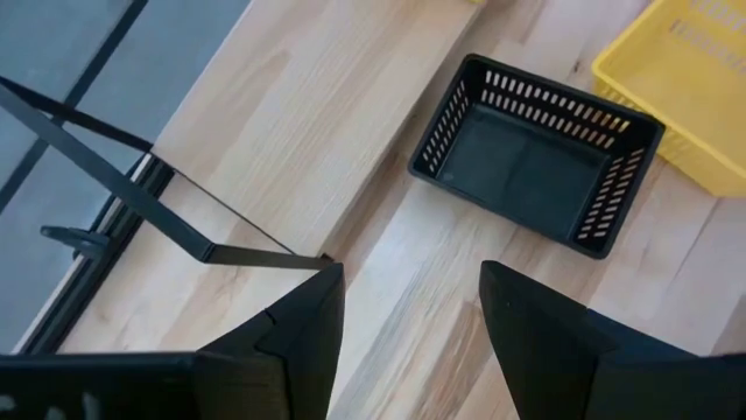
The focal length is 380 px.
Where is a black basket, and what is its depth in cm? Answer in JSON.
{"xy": [532, 147], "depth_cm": 33.5}
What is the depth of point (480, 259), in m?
0.33
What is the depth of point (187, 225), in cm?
17.9
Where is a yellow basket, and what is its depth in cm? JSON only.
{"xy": [669, 70], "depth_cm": 32.5}
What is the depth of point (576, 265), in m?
0.31
